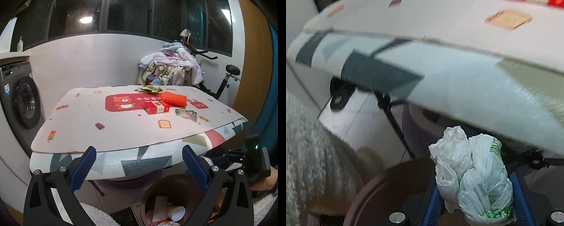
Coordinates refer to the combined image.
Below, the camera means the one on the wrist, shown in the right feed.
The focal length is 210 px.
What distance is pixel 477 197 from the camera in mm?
96

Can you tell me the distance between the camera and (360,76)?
0.221 metres

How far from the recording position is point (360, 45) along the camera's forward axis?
251 millimetres

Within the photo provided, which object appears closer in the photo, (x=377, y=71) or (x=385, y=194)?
(x=377, y=71)

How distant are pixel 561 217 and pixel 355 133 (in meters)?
0.873

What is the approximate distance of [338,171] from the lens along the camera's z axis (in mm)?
398

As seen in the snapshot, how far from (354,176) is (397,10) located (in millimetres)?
367

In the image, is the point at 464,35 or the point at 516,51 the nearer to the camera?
the point at 516,51

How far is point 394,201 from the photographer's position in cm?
33.1

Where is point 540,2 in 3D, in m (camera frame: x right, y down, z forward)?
(0.146, -0.155, 0.230)

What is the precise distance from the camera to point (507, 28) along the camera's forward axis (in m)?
0.199

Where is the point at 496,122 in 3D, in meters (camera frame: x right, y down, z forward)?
(0.050, 0.007, 0.144)

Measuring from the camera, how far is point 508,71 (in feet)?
0.518

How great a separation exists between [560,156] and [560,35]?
0.131m

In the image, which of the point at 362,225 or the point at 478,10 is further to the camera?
the point at 362,225

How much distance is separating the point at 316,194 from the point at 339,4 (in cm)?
40.5

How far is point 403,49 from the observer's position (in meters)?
0.217
